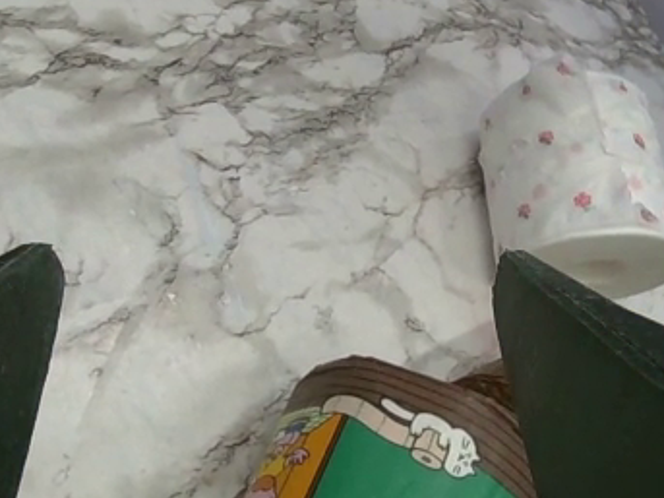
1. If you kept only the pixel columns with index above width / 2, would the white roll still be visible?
Yes
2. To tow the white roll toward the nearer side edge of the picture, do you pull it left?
No
